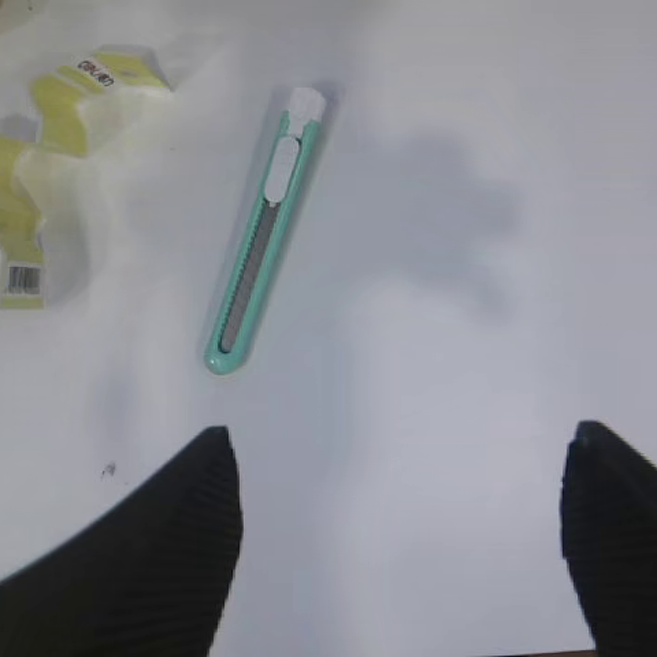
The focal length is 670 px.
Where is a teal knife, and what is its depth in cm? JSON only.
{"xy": [260, 241], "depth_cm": 28.5}
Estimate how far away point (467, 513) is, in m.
0.293
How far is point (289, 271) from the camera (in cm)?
29.3
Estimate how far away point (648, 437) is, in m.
0.289
